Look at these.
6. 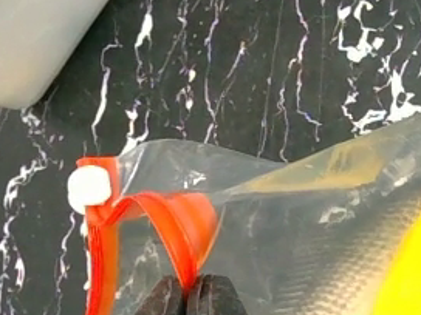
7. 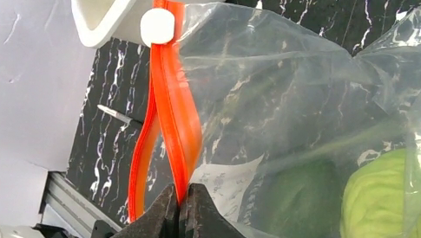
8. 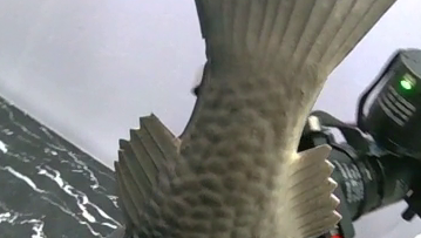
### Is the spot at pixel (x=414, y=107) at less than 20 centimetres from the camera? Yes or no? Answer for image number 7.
No

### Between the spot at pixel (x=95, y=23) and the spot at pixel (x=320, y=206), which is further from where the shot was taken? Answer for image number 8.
The spot at pixel (x=95, y=23)

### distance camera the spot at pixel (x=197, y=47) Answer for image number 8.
Around 79 centimetres

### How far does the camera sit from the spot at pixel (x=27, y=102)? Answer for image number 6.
Around 59 centimetres

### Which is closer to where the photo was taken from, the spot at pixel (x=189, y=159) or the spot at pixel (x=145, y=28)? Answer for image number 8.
The spot at pixel (x=189, y=159)

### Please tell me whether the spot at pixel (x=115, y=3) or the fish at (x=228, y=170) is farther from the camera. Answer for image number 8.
The spot at pixel (x=115, y=3)

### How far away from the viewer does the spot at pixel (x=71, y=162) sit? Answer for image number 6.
Around 57 centimetres

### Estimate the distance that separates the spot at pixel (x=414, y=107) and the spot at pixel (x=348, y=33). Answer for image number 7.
Around 11 centimetres

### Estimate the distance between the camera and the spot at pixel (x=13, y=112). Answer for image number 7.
Around 71 centimetres

